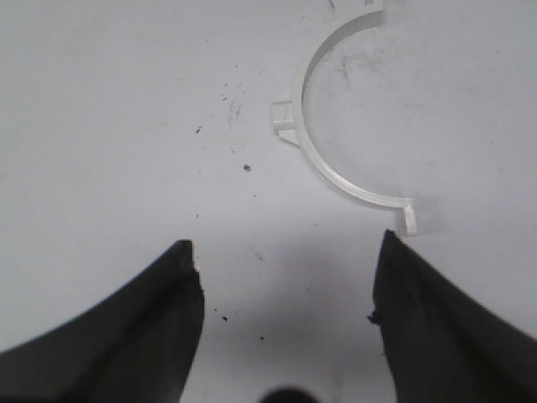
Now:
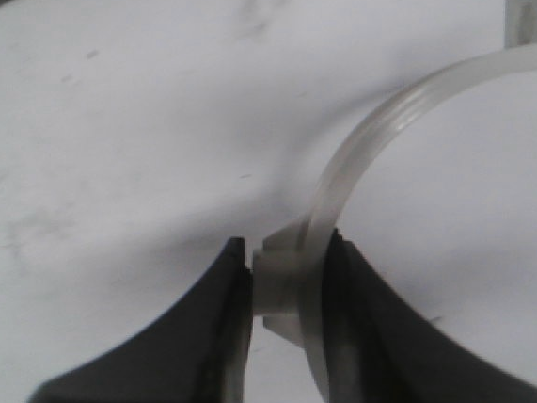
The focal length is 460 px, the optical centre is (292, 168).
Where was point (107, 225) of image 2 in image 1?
[400, 66]
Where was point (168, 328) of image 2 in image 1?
on the gripper
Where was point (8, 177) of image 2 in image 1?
[344, 27]
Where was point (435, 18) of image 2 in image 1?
out of view
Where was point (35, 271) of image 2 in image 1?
[349, 87]
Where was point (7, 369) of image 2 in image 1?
[320, 148]
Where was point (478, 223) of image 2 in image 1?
out of view
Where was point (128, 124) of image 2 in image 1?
[423, 7]
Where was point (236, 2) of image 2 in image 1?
out of view
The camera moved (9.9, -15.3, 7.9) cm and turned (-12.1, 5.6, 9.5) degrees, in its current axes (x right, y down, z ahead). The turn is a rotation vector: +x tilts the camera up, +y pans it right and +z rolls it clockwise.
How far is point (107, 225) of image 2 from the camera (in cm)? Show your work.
Same point in image 1: (400, 66)
Lens distortion: small
With the camera's turn undone = (400, 66) rotated by (12.1, -5.6, -9.5) degrees = (332, -54)
Shift in y = -54 - 225 = -279 px
Pixels from centre = -54 - 168 = -222 px
Depth = (focal length * move down - pixels from centre * move ahead) / shift = (460 * (-15.3) - (-222) * 7.9) / (-279) = (-7038 - (-1753.8)) / (-279) = -5284.2 / (-279) = 18.9 cm
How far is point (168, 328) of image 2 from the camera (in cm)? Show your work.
Same point in image 1: it moves with the camera, so can't triangulate
Depth: about 7.9 cm
